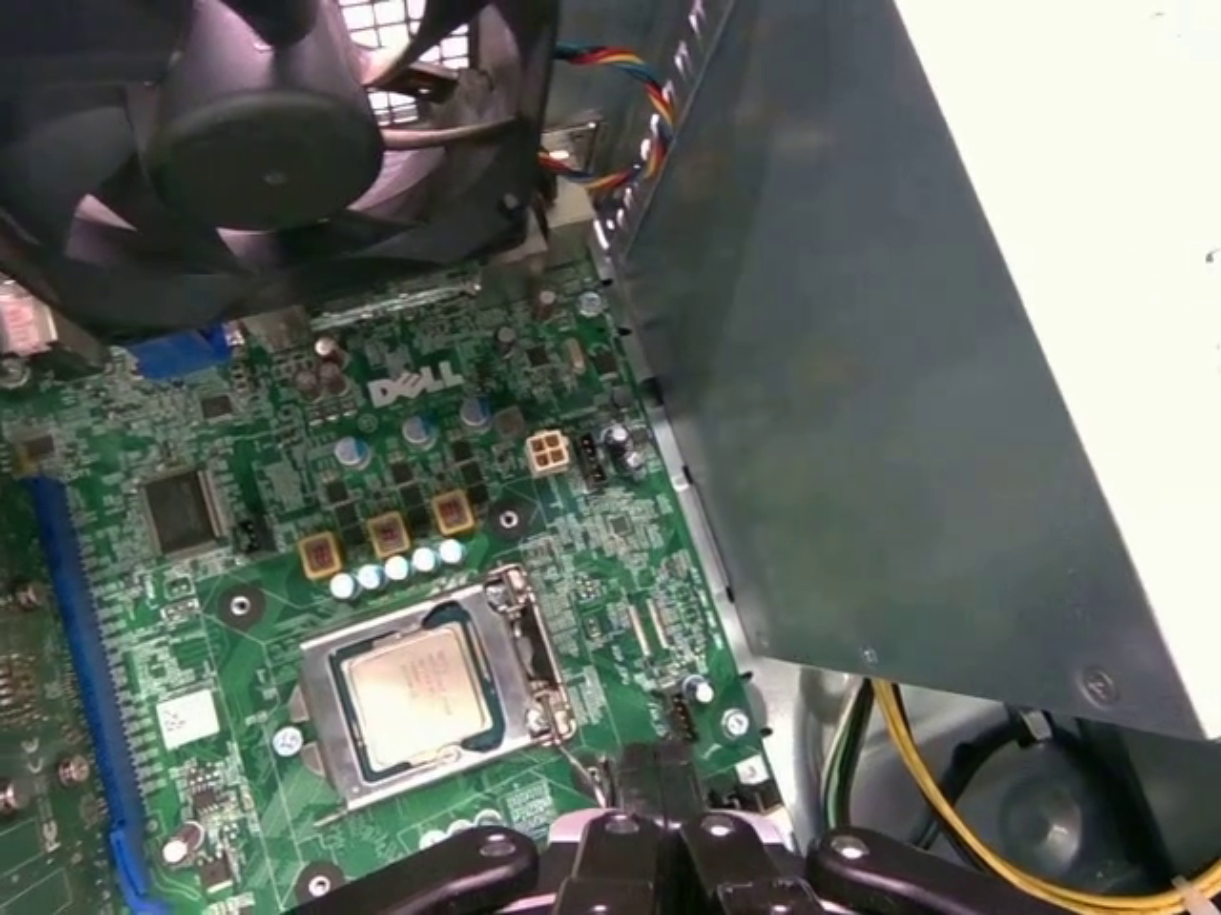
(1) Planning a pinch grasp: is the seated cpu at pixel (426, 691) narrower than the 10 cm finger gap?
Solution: yes
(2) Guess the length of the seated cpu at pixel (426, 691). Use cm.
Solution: Probably 6.5 cm.
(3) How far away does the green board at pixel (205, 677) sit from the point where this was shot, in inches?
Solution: The camera is 7.8 in from the green board at pixel (205, 677).
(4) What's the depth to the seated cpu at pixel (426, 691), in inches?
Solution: The depth is 7.9 in.
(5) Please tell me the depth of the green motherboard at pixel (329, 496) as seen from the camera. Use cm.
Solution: Estimated at 21.1 cm.
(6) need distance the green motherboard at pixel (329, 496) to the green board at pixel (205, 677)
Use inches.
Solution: Estimated: 2.2 in.
